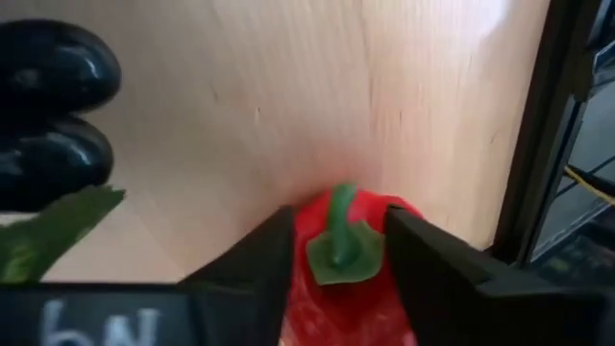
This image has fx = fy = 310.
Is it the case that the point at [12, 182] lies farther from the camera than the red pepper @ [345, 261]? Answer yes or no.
No
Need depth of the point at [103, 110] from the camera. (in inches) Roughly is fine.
3 in
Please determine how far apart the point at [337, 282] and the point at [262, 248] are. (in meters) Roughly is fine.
0.03 m
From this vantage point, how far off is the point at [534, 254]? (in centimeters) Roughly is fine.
24 cm
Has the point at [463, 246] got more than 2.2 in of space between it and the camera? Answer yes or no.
Yes
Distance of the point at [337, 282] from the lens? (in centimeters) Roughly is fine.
9 cm
